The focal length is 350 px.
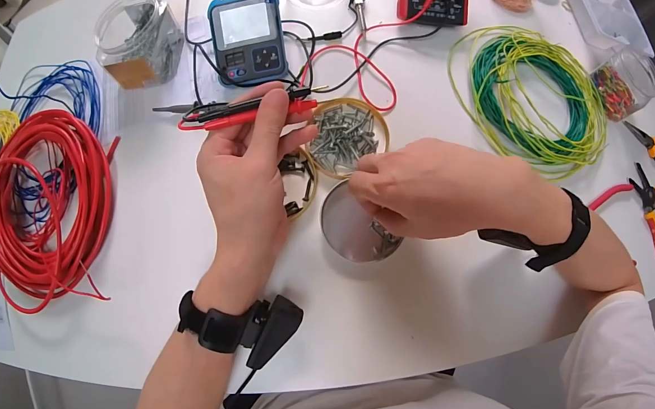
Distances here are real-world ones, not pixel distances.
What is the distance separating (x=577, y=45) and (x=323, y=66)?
1.337ft

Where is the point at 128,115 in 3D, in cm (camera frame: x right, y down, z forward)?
(-24.1, -10.5, 35.7)

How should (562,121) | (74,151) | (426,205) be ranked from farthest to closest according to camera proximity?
(562,121), (74,151), (426,205)

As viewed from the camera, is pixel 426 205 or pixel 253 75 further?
pixel 253 75

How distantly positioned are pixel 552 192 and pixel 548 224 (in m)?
0.028

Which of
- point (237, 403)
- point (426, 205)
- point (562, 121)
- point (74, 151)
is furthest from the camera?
point (237, 403)

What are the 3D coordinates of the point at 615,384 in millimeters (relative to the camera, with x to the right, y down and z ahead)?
(223, 144, 172)

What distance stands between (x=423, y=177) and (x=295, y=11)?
31.0cm

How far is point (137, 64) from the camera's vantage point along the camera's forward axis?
0.354 meters

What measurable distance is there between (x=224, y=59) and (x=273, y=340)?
10.99 inches

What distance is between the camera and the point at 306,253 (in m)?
0.331

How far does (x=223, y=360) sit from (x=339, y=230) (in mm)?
163

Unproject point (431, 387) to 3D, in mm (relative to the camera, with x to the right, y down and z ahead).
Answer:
(115, 212, 347)

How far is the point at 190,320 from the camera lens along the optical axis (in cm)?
24.3

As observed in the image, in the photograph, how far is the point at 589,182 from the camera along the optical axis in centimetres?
35.1

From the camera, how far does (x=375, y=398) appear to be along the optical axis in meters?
0.347

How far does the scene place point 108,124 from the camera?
35.7 centimetres

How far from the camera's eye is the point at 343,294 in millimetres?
321

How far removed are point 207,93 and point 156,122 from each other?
6.7cm

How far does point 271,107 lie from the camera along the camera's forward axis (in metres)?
0.238

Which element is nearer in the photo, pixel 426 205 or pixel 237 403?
pixel 426 205

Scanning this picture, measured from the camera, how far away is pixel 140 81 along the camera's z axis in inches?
14.06
